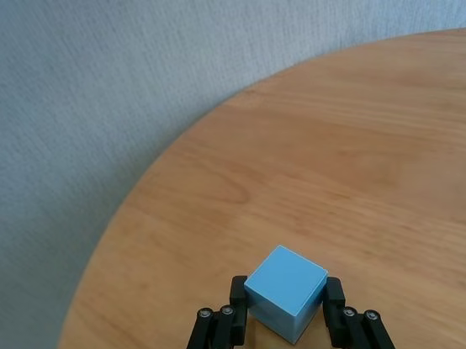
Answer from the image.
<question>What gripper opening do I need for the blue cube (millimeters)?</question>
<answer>38mm</answer>
